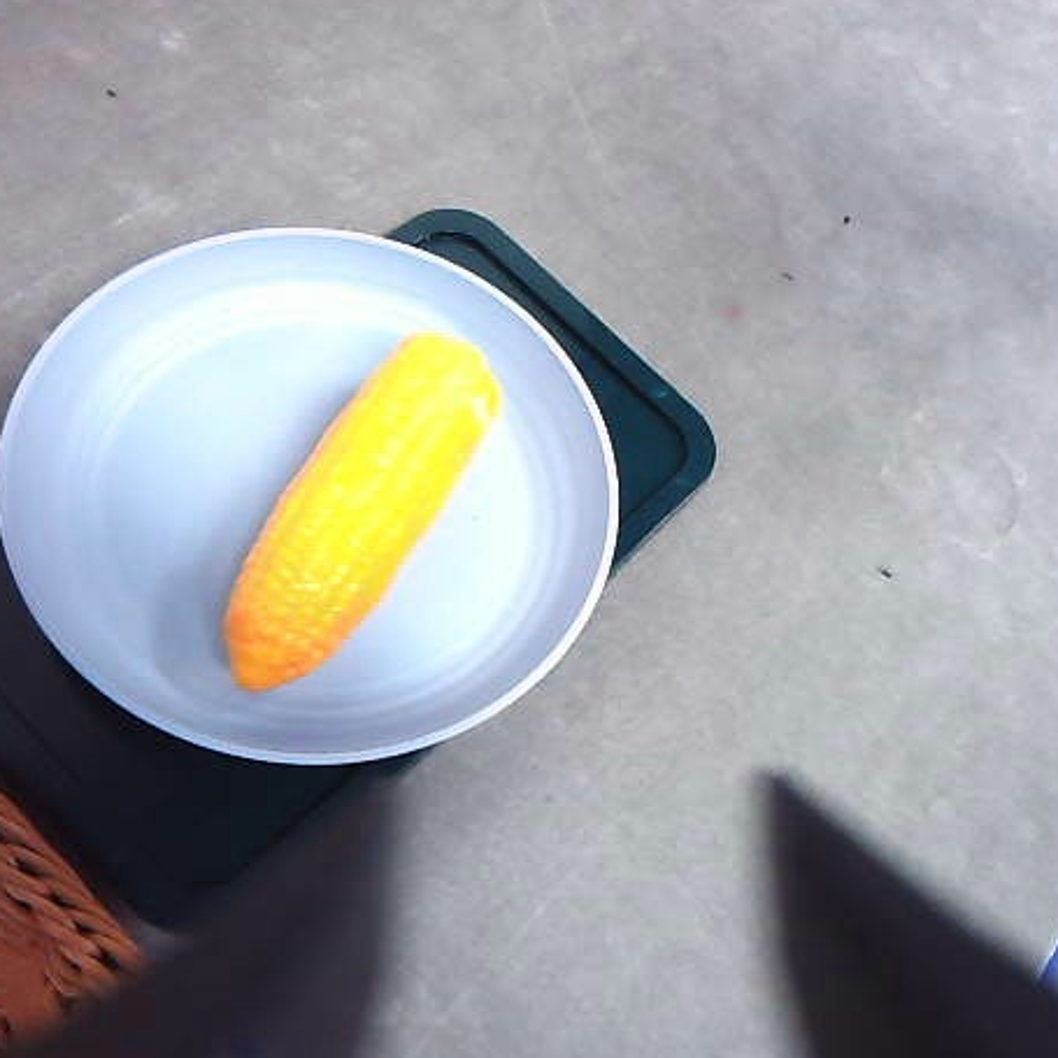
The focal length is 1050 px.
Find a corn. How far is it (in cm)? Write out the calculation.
Location: (349, 517)
Opposite edges: (241, 685), (465, 343)
Size in the image = sqrt((465 - 241)^2 + (685 - 343)^2) = 409 px
Physical size: about 14.2 cm
Depth = focal length * physical size / size in the image = 1050 * 14.2 / 409 = 36.5 cm
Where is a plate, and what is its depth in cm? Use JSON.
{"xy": [170, 408], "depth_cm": 37.7}
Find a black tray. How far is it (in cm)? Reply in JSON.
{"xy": [163, 819], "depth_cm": 32.5}
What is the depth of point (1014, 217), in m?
0.55
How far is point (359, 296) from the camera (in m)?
0.40
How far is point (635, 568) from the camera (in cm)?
40.8
